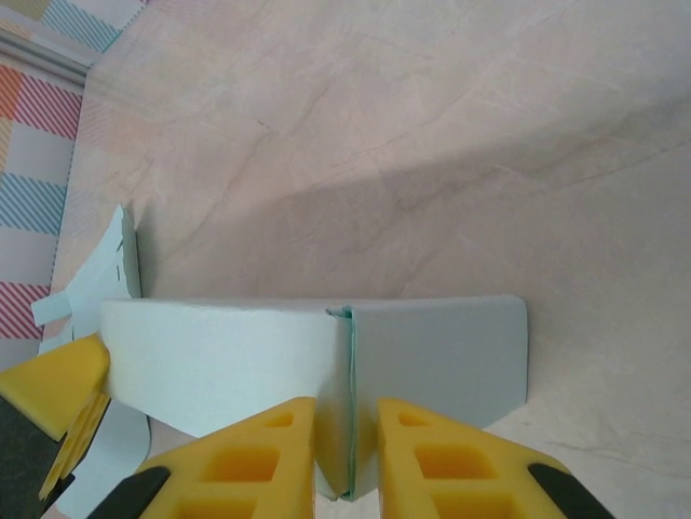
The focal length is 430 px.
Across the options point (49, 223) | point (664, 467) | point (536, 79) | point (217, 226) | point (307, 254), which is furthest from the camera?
point (49, 223)

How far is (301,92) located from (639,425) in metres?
0.259

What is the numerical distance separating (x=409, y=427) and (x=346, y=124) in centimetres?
21.2

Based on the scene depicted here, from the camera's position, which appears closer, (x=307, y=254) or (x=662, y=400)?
(x=662, y=400)

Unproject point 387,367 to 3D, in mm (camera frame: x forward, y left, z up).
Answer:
(98, -11, -24)

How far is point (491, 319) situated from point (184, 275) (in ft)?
0.950

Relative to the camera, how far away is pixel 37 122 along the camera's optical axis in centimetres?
71.3

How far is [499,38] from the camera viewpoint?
0.637 feet

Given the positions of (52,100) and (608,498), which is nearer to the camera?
(608,498)

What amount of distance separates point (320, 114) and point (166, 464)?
0.802 feet

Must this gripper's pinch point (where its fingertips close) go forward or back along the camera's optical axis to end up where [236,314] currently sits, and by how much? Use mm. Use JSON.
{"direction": "forward", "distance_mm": 23}

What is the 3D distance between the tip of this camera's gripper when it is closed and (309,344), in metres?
0.019

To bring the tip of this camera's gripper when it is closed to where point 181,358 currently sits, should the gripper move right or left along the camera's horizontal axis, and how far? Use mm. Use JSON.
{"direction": "left", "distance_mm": 53}

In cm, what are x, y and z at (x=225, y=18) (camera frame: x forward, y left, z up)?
(38.9, 10.7, 22.4)

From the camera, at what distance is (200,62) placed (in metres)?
0.409

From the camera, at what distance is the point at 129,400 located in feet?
0.549

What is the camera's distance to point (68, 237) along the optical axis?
2.052 feet

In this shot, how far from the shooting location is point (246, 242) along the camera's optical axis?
0.307 meters

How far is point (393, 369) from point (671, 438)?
0.101m

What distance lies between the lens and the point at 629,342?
14.2 cm

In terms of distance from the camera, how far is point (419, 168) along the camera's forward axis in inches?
8.39

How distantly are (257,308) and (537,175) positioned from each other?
12.8 centimetres

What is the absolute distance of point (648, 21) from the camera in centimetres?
15.4

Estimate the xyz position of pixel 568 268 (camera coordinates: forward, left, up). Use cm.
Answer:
(15.9, -8.6, -0.3)

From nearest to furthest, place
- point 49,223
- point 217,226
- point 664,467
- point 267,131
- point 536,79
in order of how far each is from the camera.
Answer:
point 664,467 < point 536,79 < point 267,131 < point 217,226 < point 49,223

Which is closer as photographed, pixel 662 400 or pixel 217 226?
pixel 662 400

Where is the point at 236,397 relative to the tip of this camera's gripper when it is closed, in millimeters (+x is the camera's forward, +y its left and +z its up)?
(23, 30, -2)
